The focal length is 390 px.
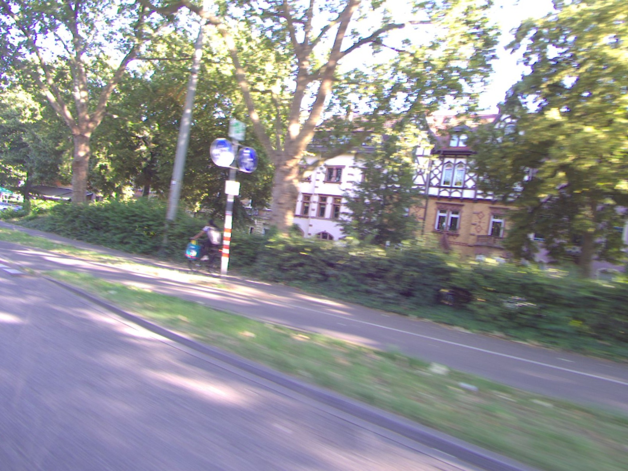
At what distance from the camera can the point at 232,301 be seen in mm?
7929

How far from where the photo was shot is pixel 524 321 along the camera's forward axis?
24.8ft

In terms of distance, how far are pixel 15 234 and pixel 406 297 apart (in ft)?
50.4

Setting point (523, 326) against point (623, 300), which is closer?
point (623, 300)

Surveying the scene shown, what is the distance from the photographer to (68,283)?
26.4 ft

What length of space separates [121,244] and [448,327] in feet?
44.7

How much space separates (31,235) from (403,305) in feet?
51.4

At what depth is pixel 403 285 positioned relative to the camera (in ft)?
30.0

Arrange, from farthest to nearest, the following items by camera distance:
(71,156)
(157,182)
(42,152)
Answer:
(42,152) → (157,182) → (71,156)

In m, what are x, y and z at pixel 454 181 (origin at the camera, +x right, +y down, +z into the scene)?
(12.20, -4.52, 33.07)

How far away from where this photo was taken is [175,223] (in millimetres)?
14241

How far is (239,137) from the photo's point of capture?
9535 mm

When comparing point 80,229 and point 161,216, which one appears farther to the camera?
point 80,229

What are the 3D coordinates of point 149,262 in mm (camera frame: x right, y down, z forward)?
(-5288, 858, 12897)

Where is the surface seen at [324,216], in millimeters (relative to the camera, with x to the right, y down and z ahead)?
(1162, -1835, 39606)

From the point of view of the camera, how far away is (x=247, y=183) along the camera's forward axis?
85.3 feet

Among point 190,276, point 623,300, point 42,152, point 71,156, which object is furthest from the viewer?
point 42,152

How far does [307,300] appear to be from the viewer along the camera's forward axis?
29.7 ft

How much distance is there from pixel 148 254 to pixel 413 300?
1095cm

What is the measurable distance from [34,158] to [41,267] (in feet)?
115

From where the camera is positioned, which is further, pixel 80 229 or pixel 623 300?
pixel 80 229

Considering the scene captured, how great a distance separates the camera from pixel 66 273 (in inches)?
343

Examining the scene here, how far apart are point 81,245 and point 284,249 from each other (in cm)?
950
